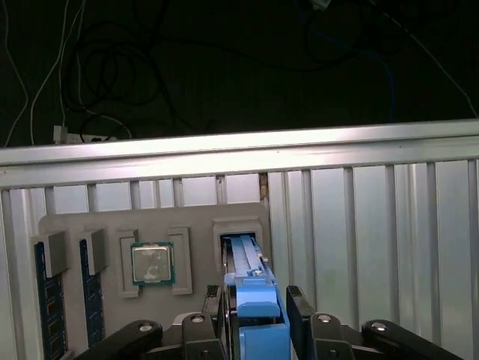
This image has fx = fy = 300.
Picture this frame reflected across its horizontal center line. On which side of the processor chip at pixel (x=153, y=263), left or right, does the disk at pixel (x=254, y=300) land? Right
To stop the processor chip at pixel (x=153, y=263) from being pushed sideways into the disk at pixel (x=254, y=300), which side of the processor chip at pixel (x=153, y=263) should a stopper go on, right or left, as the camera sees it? Right
